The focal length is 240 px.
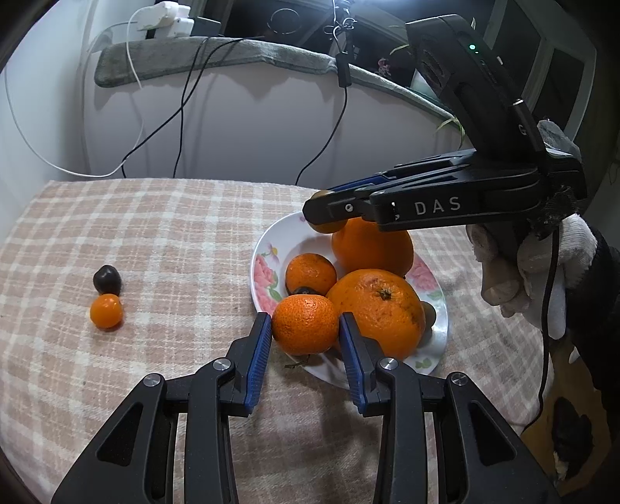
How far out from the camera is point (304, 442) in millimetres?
117

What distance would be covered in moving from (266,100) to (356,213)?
34.3cm

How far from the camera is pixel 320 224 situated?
168mm

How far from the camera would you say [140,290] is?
0.157m

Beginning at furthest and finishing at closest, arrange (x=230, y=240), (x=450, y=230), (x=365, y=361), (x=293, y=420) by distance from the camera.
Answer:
(x=450, y=230) > (x=230, y=240) > (x=293, y=420) > (x=365, y=361)

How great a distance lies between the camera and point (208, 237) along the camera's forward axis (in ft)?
0.708

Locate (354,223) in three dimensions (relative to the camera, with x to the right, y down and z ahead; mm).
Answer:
(39, -27, 189)

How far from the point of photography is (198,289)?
176 millimetres

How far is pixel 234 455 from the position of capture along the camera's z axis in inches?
3.92

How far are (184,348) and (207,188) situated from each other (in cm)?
19.8

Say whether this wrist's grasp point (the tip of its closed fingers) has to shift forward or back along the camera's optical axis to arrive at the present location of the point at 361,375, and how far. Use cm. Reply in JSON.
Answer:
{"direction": "back", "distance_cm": 5.5}

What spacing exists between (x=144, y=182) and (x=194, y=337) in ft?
0.710

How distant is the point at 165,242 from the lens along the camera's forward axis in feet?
0.638

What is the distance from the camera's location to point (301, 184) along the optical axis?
0.502 m

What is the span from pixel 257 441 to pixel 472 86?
0.219 m

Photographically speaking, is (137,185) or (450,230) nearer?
(137,185)

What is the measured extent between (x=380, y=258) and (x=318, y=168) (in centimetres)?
35.6

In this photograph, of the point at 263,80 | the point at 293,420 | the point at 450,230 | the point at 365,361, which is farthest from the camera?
the point at 450,230

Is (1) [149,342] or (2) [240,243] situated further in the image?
(2) [240,243]

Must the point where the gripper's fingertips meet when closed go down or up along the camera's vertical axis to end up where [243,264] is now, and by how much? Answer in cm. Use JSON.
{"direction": "up", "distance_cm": 2.8}

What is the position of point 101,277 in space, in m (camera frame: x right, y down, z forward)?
(-0.157, 0.016, 0.132)

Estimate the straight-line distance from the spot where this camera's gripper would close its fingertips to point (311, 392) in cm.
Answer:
5.8

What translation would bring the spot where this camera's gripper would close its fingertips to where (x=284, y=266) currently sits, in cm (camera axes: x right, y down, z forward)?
(-1.8, -2.7, 6.3)

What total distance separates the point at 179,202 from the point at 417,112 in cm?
48.6

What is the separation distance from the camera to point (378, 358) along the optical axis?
85 millimetres

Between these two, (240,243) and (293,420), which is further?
(240,243)

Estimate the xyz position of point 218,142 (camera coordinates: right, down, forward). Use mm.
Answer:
(-165, -215, 389)
